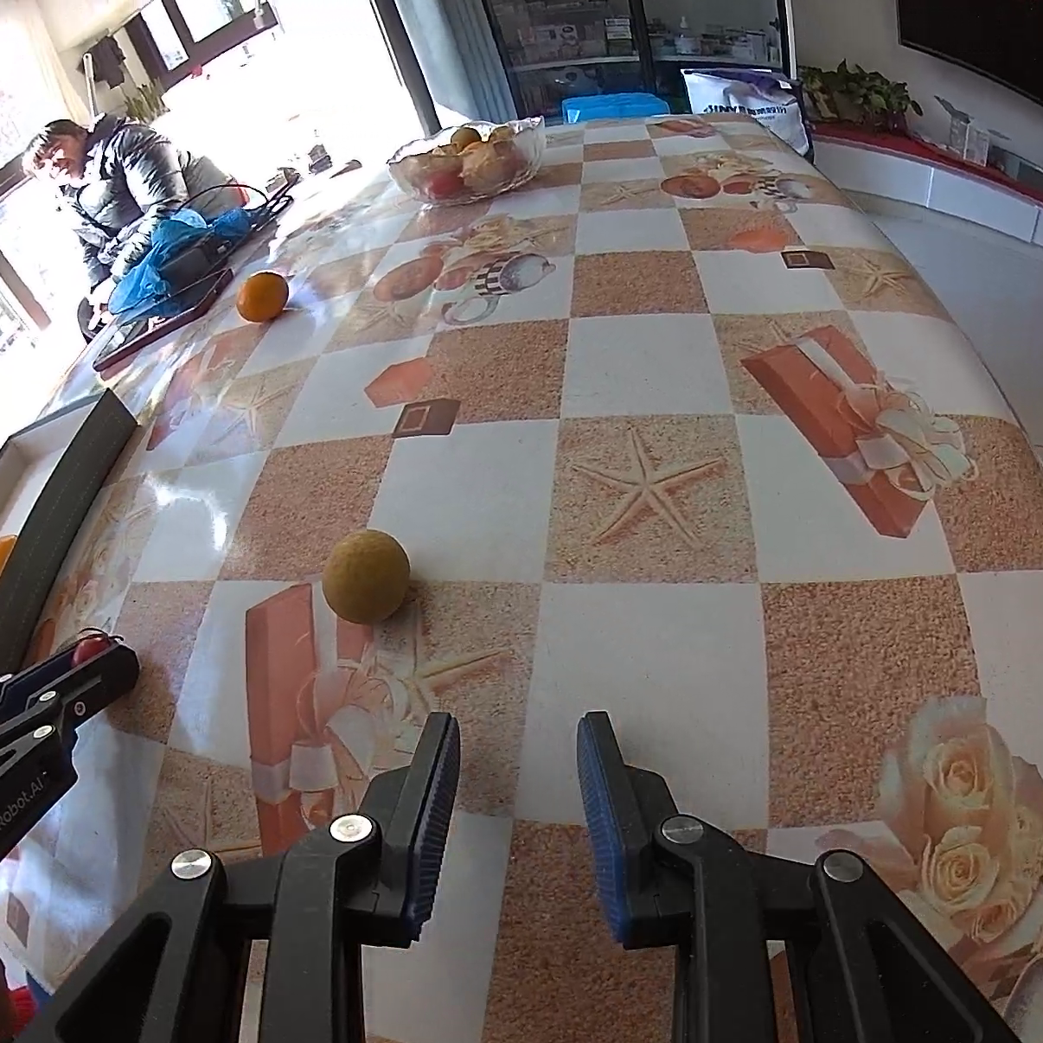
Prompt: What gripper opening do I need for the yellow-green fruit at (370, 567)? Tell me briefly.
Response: Approximately 2.4 centimeters.

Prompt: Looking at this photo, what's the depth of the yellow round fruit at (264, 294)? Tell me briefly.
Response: Somewhere near 26.4 centimeters.

